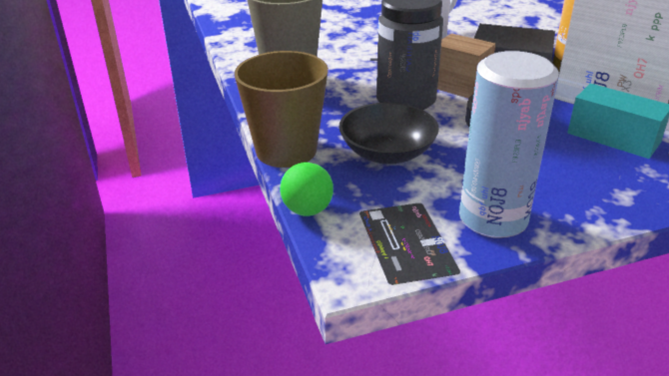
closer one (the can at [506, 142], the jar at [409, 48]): can
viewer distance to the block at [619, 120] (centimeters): 57.3
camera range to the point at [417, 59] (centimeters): 60.6
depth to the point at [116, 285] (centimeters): 174.7
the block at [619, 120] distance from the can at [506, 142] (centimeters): 19.9
